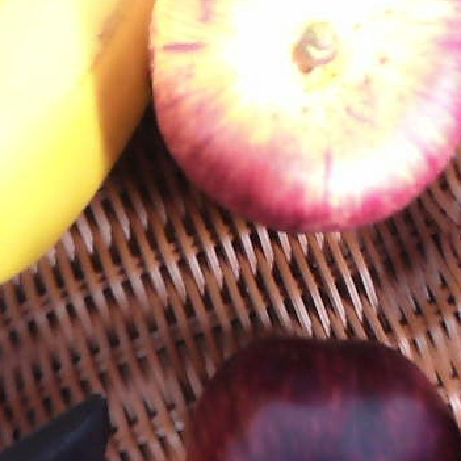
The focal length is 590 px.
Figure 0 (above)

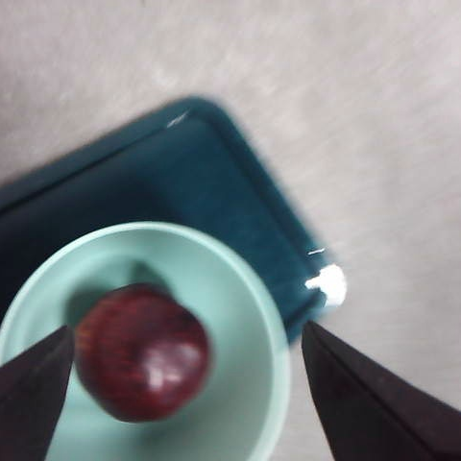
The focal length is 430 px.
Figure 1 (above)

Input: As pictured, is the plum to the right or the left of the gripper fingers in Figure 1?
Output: left
